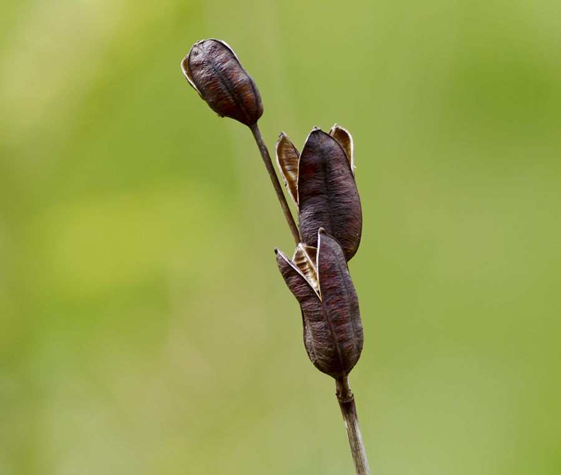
depth from camera for the seed pod cluster seen at x=313, y=209 0.240 m
How far away does the split seed pod seen at x=326, y=304 sit from the point where this was shot? 0.230 m
How far does pixel x=212, y=78 lie from the point of view of this shot? 0.253 m
Not the pixel distance, the real one: how far is the split seed pod seen at x=326, y=304 from the seed pod cluster seen at x=313, y=209? 0.031 m
Determine the distance from pixel x=216, y=98 to pixel x=212, y=78. 0.007 m
depth of pixel x=313, y=307 0.232 m
Compute the depth of pixel x=333, y=280 in camera coordinates. 0.228 m
Please determine how far apart pixel x=313, y=307 and pixel x=333, y=280 are. 0.011 m
